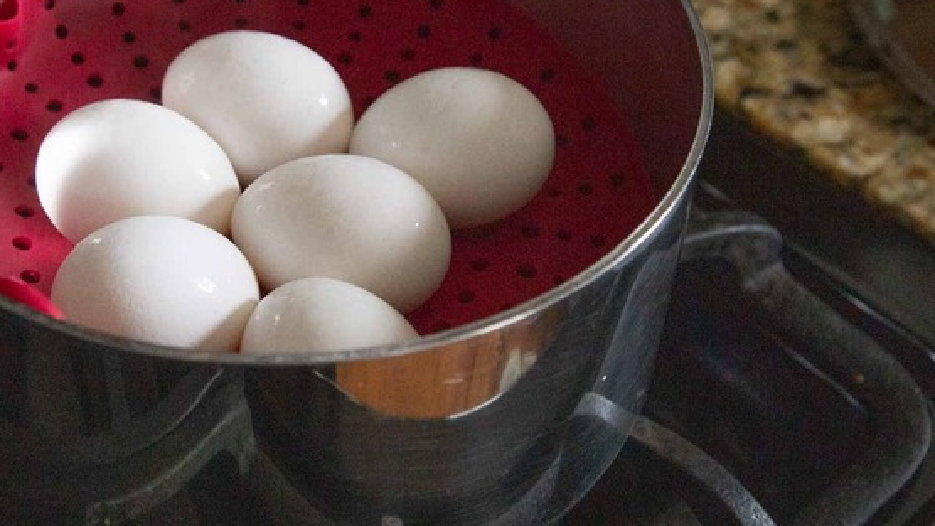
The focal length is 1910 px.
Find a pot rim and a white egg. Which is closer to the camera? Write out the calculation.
Pot rim: pixel (277, 361), depth ≈ 39.1 cm
White egg: pixel (344, 228), depth ≈ 47.6 cm
Comparison: 39.1 < 47.6
Answer: pot rim
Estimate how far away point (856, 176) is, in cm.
58.1
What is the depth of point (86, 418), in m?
0.417
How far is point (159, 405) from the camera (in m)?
0.406
